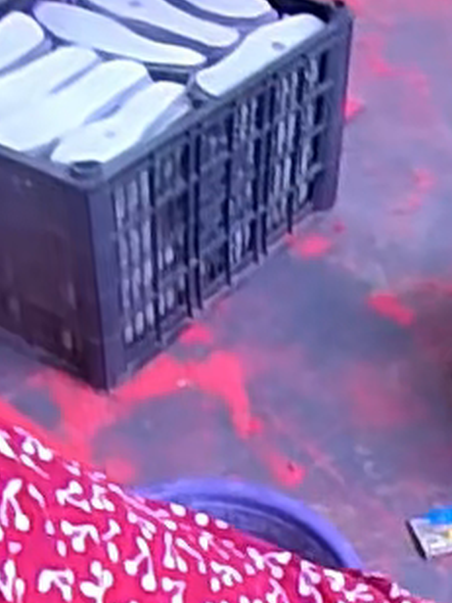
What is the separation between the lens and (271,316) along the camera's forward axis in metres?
1.464

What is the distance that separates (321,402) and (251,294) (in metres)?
0.210

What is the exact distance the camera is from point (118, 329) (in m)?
1.375

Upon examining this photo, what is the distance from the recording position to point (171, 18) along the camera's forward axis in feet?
5.119

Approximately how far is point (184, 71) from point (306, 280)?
11.90 inches

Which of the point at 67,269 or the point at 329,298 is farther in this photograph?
the point at 329,298

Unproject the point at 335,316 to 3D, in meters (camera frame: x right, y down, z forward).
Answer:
(0.141, 0.019, 1.452)

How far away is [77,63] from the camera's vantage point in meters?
1.478

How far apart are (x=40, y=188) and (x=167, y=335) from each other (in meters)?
0.291

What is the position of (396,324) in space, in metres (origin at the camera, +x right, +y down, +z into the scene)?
(0.219, 0.029, 1.447)

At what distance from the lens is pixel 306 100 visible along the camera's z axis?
4.987 ft

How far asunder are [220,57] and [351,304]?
1.129 ft

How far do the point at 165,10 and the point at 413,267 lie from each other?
1.567ft

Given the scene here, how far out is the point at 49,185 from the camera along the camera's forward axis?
4.002ft

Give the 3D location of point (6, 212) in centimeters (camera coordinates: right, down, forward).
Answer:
(-24.4, -9.6, 131.5)

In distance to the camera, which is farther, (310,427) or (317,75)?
(317,75)

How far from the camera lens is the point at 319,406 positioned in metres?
1.331

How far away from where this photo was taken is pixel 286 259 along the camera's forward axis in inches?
61.26

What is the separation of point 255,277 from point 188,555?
1.239 meters

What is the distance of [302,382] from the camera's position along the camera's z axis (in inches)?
53.00
